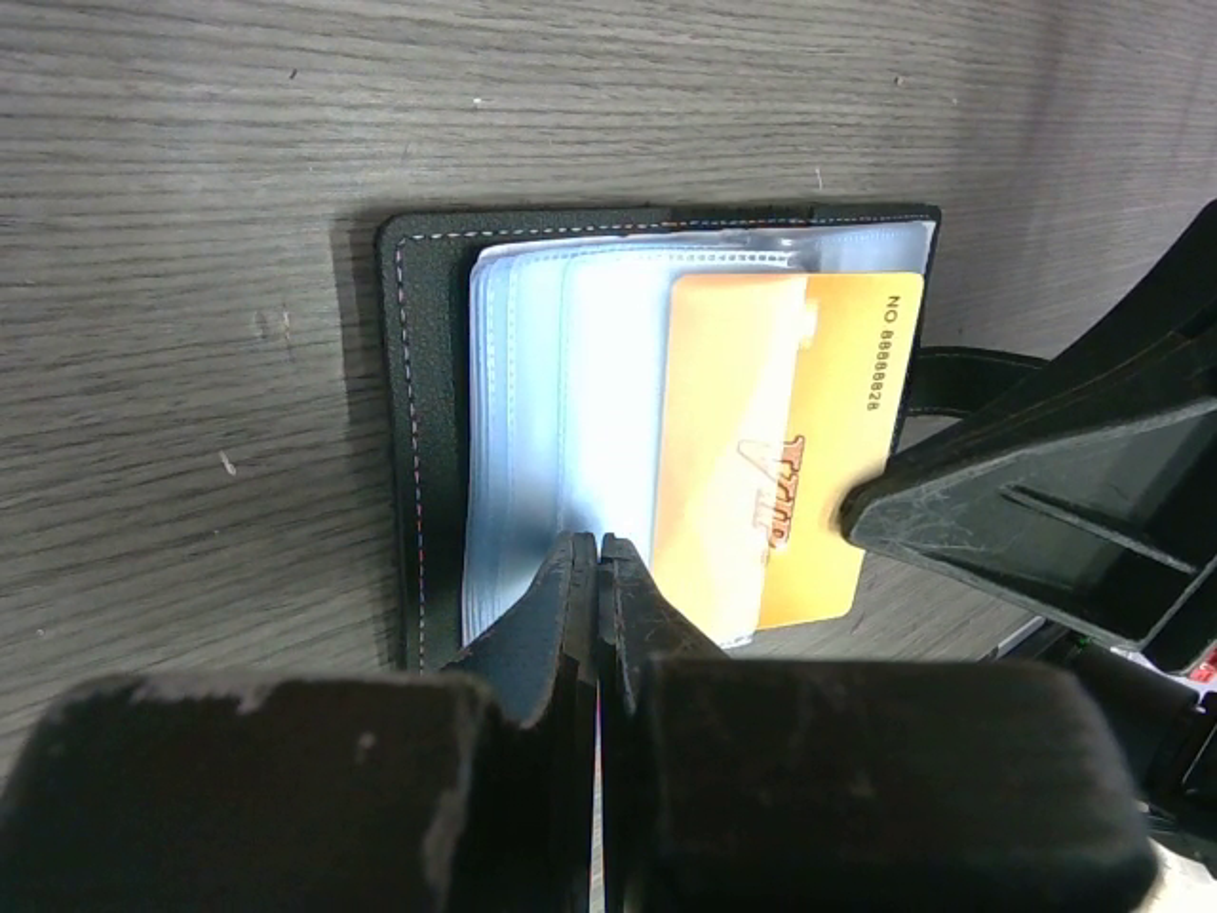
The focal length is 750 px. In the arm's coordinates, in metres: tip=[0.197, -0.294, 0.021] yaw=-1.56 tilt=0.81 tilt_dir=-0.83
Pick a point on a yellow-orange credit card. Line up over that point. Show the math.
Yellow-orange credit card: at (790, 447)
Where the gripper would land: (563, 533)
Error right in the picture ≈ 0.043 m
Error up in the picture ≈ 0.017 m
Picture right, in the arm's axes = (cos(yaw), sin(yaw)) = (cos(-1.56), sin(-1.56)) = (0.011, -1.000)
Picture up, in the arm's axes = (-sin(yaw), cos(yaw)) = (1.000, 0.011)
Move = error right × picture right + error up × picture up = 0.043 × (0.011, -1.000) + 0.017 × (1.000, 0.011) = (0.017, -0.043) m
Target = tip + move = (0.197, -0.294) + (0.017, -0.043) = (0.214, -0.337) m
Length of the move = √(0.017² + (-0.043)²) = 0.046 m
Already lined up (within 0.02 m)? 0.046 ≥ 0.02, so no
